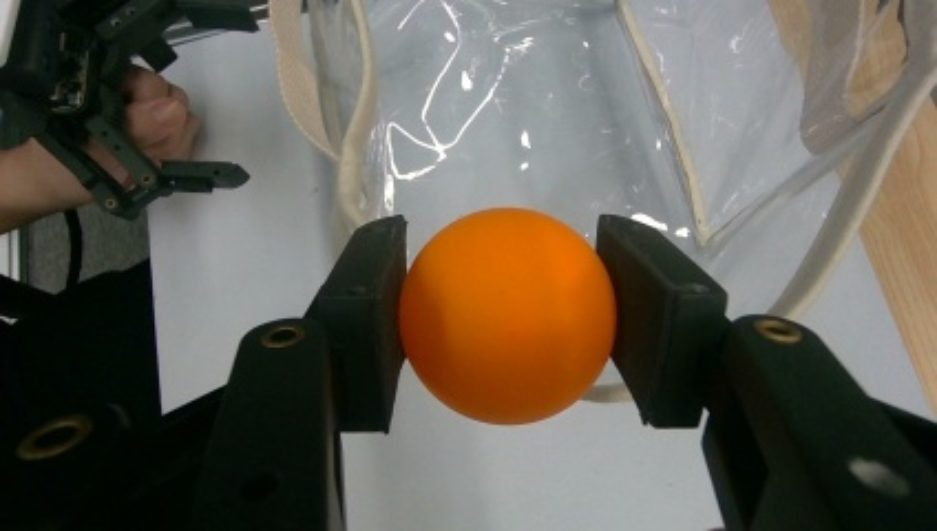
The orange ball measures 42 mm across.
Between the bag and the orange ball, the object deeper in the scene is the bag.
